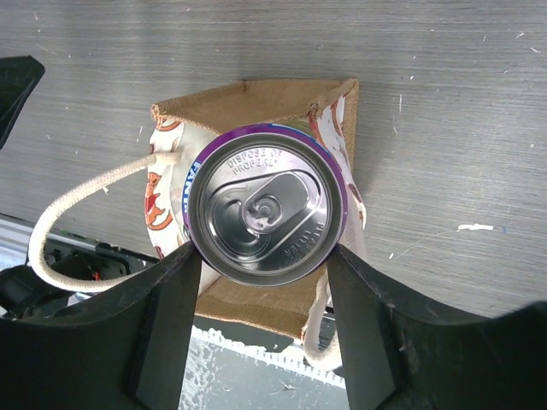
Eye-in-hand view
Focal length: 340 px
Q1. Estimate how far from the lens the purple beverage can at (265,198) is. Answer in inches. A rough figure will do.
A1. 5 inches.

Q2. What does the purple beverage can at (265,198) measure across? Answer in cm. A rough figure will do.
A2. 6 centimeters.

